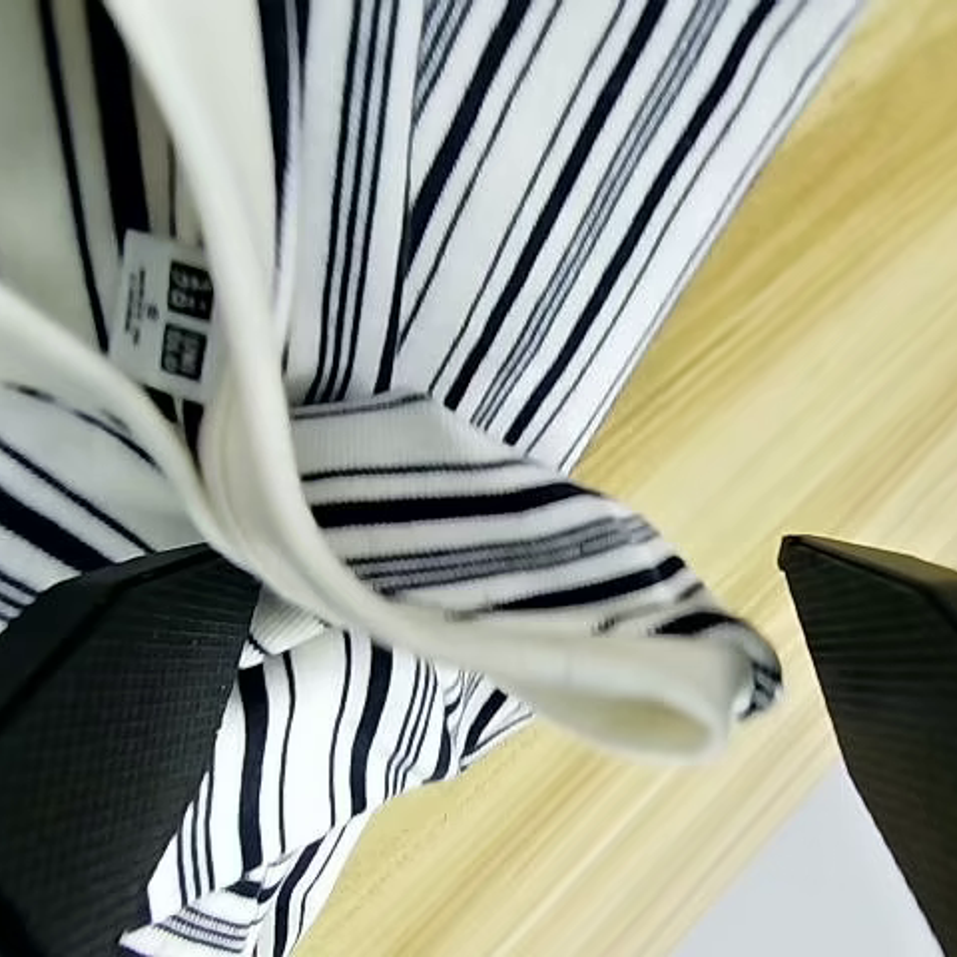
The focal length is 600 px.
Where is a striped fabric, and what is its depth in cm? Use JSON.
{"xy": [503, 178], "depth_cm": 9.4}
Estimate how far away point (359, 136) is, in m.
0.079
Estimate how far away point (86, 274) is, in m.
0.071
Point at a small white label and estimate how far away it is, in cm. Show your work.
Pixel: (166, 347)
Edges: (159, 387), (181, 247)
Span in pixels = sqrt((181 - 159)^2 + (387 - 247)^2) = 142 px
True span: about 1.8 cm
Depth = focal length * true span / span in pixels = 600 * 1.8 / 142 = 7.6 cm
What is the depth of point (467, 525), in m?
0.107
